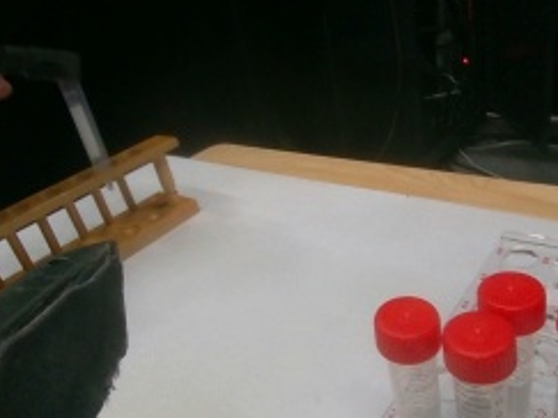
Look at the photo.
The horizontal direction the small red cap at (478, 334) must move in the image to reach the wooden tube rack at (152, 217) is left.
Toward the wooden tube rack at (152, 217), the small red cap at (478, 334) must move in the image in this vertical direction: up.
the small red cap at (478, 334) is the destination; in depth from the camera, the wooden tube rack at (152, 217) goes closer
